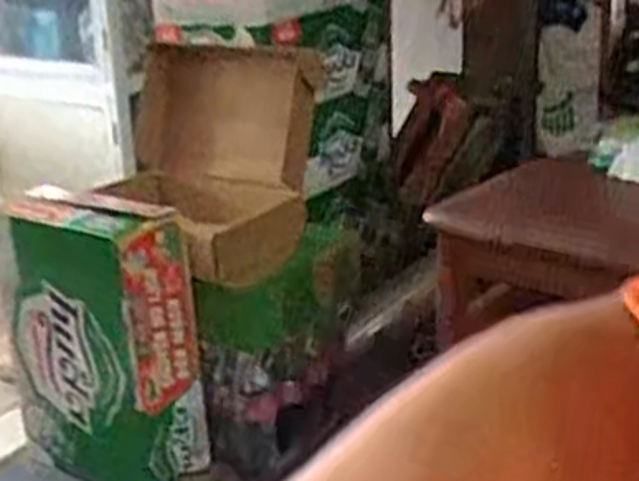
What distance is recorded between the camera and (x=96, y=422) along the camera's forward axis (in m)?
1.413

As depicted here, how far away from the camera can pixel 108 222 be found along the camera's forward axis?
4.190ft

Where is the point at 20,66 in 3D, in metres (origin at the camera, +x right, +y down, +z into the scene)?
(-0.721, -0.418, 2.411)

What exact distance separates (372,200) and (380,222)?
66mm

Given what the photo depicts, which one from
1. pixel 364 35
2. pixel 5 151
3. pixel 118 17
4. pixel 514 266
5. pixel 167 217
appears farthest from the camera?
pixel 5 151

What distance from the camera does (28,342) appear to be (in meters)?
1.423

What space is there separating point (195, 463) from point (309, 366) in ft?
0.690

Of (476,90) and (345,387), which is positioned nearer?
(345,387)

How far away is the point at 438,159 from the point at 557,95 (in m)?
0.339

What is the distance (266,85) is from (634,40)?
1.752 ft

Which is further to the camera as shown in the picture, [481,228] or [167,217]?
[167,217]

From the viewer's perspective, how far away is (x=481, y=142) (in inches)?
61.30

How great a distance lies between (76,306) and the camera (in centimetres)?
134.9

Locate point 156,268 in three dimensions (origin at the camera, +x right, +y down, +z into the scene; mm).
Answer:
(-214, 37, 1311)

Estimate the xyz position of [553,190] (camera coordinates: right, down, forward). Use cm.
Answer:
(28.8, -6.1, 124.2)

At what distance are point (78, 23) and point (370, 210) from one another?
0.898 m

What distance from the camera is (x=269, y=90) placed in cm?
152.4

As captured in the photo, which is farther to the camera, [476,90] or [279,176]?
[476,90]

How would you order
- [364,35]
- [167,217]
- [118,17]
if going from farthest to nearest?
[118,17] → [364,35] → [167,217]

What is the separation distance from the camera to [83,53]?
2.269 meters

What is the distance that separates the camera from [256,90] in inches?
60.71

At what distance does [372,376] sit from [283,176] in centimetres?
33.7

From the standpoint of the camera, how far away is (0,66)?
7.871ft
